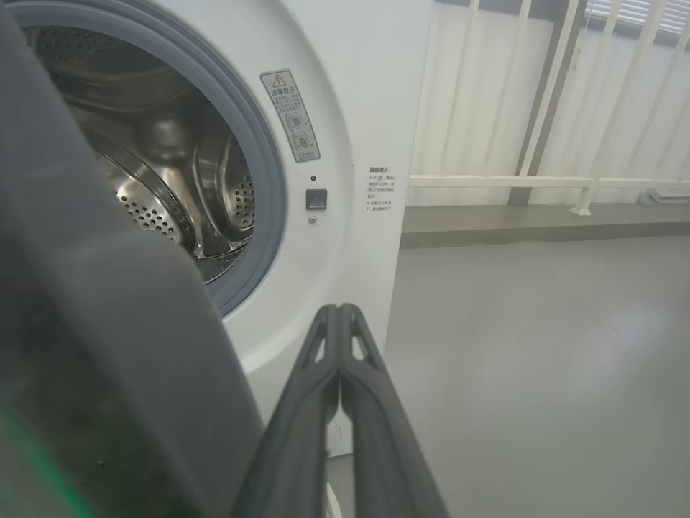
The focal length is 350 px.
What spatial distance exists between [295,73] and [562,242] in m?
1.361

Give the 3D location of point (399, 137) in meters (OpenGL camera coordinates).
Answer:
(0.050, 0.112, -0.327)

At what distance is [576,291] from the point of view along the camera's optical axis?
1048 mm

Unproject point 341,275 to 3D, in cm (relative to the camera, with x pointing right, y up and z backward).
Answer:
(-0.5, -1.8, -39.3)

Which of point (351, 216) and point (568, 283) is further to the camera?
point (568, 283)

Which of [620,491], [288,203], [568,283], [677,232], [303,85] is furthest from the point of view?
[677,232]

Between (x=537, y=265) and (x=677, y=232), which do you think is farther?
(x=677, y=232)

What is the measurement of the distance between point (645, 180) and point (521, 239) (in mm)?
585

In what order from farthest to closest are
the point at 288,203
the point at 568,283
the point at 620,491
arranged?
1. the point at 568,283
2. the point at 620,491
3. the point at 288,203

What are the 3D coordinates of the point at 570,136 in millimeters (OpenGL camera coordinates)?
(831, 453, -1284)

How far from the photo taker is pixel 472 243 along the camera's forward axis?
4.274ft

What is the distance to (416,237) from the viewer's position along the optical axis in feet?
4.111

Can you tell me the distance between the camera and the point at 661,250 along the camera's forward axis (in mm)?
1307

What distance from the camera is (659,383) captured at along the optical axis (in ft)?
2.481

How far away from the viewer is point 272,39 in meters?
0.271

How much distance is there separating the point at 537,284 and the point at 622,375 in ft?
1.164

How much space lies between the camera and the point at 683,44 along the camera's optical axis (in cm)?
110.4

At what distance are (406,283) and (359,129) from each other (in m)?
0.770

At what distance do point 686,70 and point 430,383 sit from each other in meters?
1.437

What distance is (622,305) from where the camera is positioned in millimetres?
993

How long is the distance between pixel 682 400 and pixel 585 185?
0.878m

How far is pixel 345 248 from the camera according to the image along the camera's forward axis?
0.379m

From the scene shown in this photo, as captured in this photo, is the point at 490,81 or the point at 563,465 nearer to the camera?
the point at 563,465
